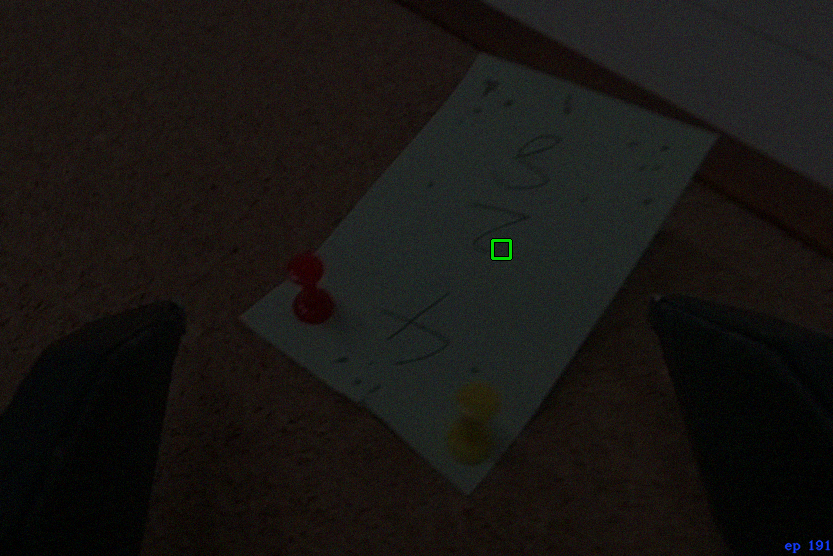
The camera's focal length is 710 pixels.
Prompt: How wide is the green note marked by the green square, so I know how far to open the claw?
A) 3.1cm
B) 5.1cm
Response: B

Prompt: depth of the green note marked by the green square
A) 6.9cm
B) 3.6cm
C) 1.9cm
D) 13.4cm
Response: D

